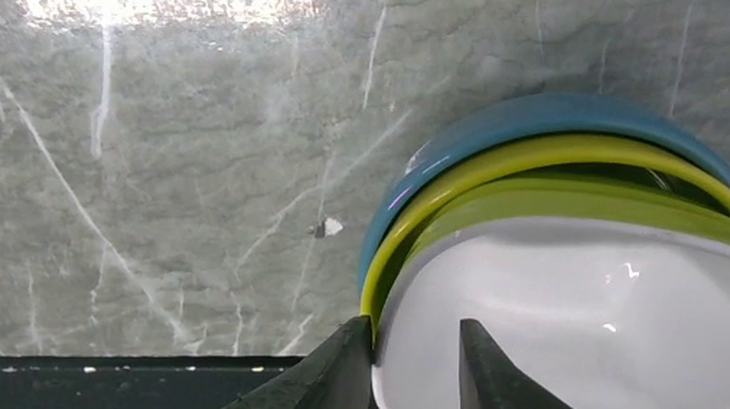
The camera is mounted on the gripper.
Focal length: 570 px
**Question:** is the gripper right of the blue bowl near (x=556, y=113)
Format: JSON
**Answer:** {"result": false}

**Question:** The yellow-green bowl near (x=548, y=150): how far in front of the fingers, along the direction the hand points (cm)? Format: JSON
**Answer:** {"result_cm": 2}

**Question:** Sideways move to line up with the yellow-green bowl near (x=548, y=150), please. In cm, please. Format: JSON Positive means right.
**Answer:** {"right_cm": 3}

